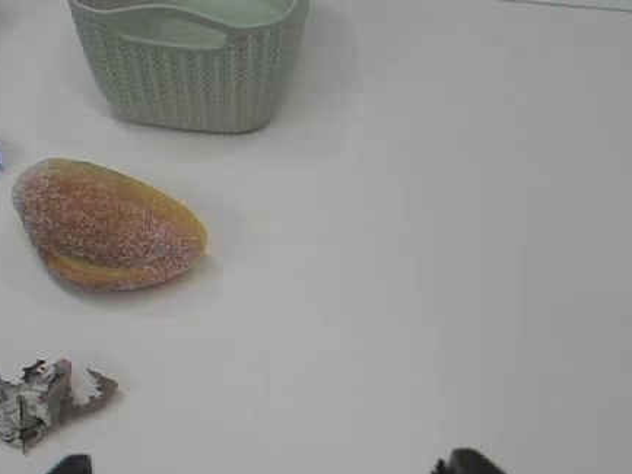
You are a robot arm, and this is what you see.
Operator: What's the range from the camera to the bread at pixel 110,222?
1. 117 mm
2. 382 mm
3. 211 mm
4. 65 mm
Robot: 2.
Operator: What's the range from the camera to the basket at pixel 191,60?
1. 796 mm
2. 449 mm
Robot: 2.
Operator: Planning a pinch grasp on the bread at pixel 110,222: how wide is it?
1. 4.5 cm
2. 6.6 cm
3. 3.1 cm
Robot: 2.
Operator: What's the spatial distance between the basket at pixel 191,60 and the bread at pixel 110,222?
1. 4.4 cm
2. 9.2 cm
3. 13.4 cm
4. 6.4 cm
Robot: 3.
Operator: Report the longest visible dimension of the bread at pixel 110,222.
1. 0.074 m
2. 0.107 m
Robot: 2.
